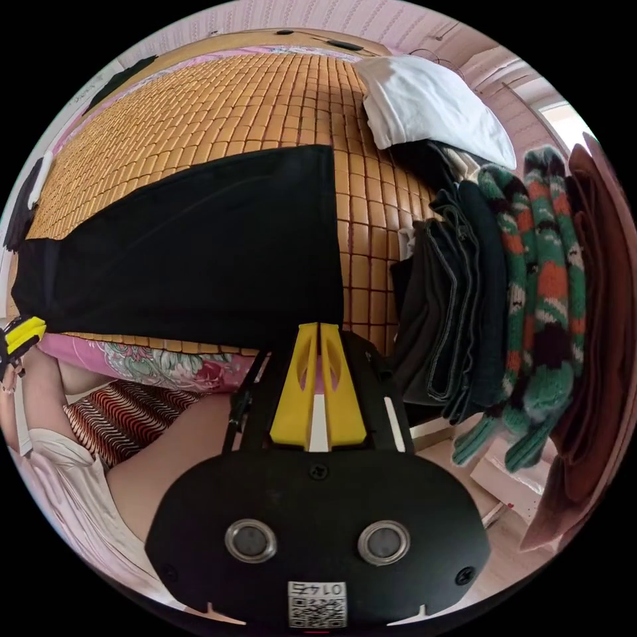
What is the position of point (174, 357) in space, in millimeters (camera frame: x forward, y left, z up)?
(156, 150, -34)

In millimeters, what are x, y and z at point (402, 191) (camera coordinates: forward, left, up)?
(190, -106, 171)

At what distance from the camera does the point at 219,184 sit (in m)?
0.142

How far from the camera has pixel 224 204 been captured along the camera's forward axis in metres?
0.145

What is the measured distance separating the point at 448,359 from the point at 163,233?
0.285 m

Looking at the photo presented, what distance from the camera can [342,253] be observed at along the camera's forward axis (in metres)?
0.179

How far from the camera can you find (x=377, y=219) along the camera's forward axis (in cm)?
18.3

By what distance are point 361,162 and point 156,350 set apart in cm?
32.3

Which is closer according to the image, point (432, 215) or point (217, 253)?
point (217, 253)

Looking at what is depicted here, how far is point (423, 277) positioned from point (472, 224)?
6.5 centimetres

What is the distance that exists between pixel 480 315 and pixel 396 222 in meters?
0.144

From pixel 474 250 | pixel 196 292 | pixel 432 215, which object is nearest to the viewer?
pixel 474 250

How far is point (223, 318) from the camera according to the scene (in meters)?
0.157

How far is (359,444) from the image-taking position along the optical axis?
57mm

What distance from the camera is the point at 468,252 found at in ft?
0.373

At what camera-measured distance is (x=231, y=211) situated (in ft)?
0.484

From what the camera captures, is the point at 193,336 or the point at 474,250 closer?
the point at 474,250

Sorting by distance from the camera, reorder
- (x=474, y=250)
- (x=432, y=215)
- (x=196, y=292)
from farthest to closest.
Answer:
1. (x=432, y=215)
2. (x=196, y=292)
3. (x=474, y=250)

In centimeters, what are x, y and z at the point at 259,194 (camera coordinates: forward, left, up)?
(15.1, 6.0, 12.8)

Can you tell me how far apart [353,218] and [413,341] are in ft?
0.454

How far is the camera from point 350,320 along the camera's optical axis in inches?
7.27

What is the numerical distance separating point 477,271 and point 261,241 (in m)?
0.181

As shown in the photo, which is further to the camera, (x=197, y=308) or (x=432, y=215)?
(x=432, y=215)
